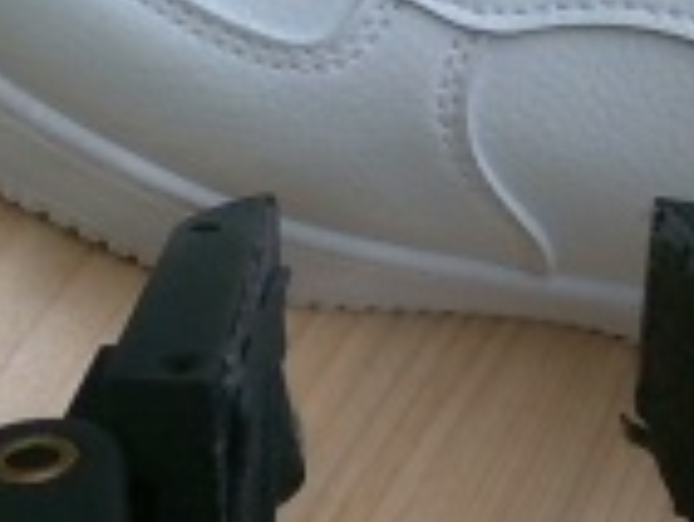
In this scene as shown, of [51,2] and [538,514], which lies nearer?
[51,2]

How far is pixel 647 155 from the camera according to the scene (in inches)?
5.41

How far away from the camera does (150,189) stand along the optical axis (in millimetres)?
159

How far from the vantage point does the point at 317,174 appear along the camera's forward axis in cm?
15.3

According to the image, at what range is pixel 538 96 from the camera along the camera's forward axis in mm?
141

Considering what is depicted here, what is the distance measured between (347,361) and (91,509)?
12.2cm

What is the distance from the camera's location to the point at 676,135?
136mm

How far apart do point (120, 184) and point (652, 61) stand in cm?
7.8

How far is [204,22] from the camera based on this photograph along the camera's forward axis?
144 millimetres

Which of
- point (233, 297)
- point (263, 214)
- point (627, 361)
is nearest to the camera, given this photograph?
point (233, 297)

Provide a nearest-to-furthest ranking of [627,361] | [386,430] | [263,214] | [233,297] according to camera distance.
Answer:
[233,297] → [263,214] → [386,430] → [627,361]

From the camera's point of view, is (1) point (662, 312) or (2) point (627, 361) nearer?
(1) point (662, 312)

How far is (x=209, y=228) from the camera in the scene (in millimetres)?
104

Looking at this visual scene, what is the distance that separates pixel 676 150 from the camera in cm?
13.5

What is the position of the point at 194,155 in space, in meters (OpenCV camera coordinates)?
(-0.022, -0.015, 0.155)

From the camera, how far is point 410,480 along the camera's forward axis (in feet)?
0.600

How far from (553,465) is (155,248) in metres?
0.081

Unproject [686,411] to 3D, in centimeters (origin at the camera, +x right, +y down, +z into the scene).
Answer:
(3.1, 1.4, 9.8)

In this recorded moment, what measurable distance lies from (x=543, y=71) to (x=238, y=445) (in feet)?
0.253

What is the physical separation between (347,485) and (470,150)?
0.211 ft

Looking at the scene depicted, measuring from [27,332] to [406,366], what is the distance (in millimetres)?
65

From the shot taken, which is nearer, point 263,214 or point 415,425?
point 263,214

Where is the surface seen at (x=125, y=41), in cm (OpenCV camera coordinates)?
(-3.0, -3.0, 14.6)
